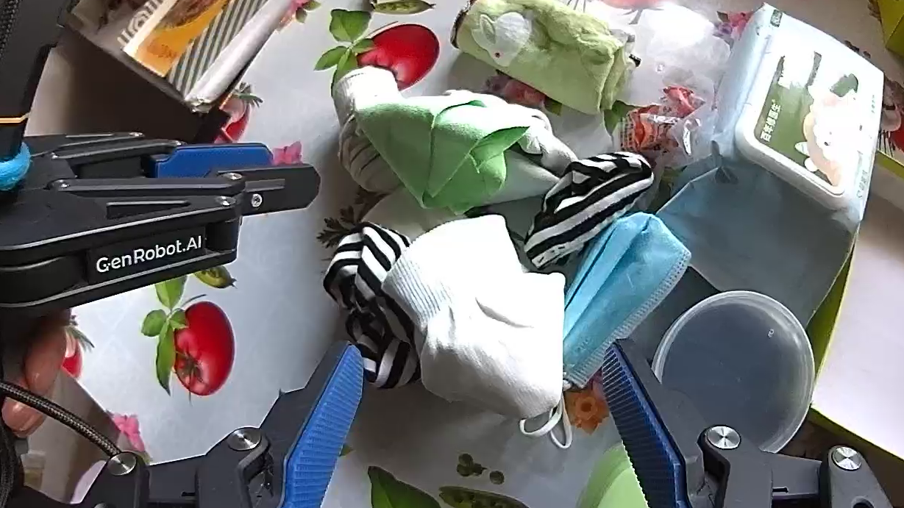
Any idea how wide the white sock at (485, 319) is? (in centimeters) The white sock at (485, 319): about 6.5 centimeters.
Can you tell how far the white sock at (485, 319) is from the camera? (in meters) 0.172 meters or so.
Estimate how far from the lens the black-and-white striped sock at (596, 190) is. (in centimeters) Roughly 20.0 centimeters from the viewpoint.
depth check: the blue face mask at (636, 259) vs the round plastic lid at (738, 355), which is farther The blue face mask, by depth.
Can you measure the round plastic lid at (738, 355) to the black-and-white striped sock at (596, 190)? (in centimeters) Roughly 9.6 centimeters in a straight line.
